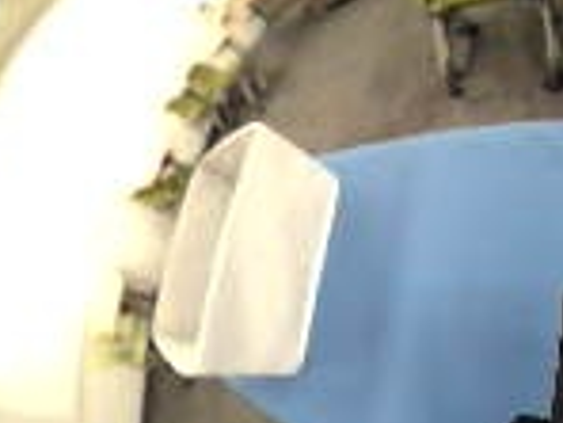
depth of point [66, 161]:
7.6 feet.
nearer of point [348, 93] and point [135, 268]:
Point [348, 93].
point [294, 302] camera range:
1.3 feet.
